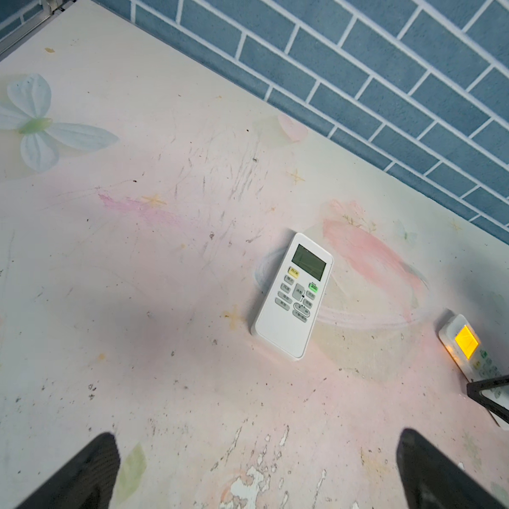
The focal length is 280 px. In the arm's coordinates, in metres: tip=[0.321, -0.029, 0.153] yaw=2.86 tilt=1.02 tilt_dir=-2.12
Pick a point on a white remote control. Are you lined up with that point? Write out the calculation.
White remote control: at (283, 324)
Where the gripper would land if lowered vertically: (171, 444)
Offset right in the image ≈ 0.090 m
Offset up in the image ≈ 0.094 m
Image right, in the arm's axes = (cos(yaw), sin(yaw)) = (cos(2.86), sin(2.86)) = (-0.961, 0.278)
Image up, in the arm's axes = (-sin(yaw), cos(yaw)) = (-0.278, -0.961)
Move = offset right · image right + offset up · image up = 0.090 · (-0.961, 0.278) + 0.094 · (-0.278, -0.961) = (-0.113, -0.065) m
New position = tip + move = (0.321, -0.029) + (-0.113, -0.065) = (0.208, -0.094) m
Distance to move = √((-0.113)² + (-0.065)²) = 0.130 m
Lined up (within 0.02 m)? 0.130 ≥ 0.02, so no
